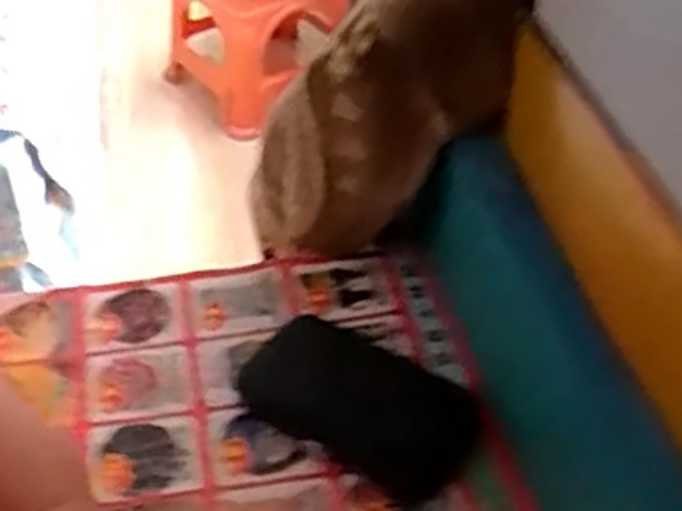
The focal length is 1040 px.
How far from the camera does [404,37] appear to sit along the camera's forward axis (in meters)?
0.505

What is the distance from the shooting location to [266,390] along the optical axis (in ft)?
1.622

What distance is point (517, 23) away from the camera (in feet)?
1.487

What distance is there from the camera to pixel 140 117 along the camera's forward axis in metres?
2.121

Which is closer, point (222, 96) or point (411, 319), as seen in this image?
point (411, 319)

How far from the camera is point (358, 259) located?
0.562m

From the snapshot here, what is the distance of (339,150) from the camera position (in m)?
0.535

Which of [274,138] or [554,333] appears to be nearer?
[554,333]

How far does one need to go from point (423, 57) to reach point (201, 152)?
5.077 ft

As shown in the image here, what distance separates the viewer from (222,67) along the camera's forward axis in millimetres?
1983

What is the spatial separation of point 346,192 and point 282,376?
0.358 feet

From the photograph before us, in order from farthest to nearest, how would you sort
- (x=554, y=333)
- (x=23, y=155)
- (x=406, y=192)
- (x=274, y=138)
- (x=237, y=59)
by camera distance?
(x=237, y=59)
(x=23, y=155)
(x=274, y=138)
(x=406, y=192)
(x=554, y=333)

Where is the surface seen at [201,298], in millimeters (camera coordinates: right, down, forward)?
(-73, 23, 542)

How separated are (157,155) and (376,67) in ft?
5.358

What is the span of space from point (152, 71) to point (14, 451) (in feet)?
6.209

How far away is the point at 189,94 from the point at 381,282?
1571 mm

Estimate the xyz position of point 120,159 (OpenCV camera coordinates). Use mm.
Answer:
(-453, -198, 2128)

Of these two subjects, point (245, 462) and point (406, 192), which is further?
point (406, 192)

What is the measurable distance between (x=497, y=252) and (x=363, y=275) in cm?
9.2

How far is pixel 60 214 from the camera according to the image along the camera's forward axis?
1202 mm

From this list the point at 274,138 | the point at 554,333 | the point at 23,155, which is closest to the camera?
the point at 554,333

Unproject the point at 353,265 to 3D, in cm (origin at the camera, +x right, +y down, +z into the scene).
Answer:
(0.7, 0.5, 56.0)

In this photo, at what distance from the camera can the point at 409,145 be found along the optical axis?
50.7cm
